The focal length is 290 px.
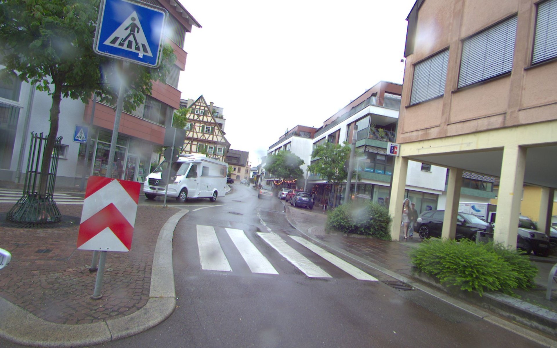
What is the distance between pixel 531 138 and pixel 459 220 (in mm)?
5821

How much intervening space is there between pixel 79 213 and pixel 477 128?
1100 centimetres

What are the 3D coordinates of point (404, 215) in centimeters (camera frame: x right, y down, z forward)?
(557, 144, 1276)

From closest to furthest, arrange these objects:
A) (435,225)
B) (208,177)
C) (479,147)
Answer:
(479,147)
(435,225)
(208,177)

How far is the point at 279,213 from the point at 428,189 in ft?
56.6

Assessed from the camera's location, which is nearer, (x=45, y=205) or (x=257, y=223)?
(x=45, y=205)

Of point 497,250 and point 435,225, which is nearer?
point 497,250

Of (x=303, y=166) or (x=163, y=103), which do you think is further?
(x=303, y=166)

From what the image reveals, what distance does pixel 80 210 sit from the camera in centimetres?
816

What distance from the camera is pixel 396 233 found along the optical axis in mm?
10557

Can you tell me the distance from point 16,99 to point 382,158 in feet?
85.1

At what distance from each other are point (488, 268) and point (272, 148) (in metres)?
59.3

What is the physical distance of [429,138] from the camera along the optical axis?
9407 mm

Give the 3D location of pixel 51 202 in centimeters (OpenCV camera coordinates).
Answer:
(-503, 44, 630)

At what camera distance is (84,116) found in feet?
50.3

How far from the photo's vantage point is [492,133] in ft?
24.6

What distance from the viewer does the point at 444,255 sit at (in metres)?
5.52

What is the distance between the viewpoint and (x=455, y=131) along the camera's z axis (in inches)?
335

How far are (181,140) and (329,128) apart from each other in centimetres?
3035

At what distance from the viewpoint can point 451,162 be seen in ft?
34.7

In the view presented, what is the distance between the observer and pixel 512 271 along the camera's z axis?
562 cm

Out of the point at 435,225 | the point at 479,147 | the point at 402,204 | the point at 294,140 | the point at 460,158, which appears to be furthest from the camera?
the point at 294,140

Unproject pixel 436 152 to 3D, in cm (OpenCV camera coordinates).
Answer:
(500, -92, 914)
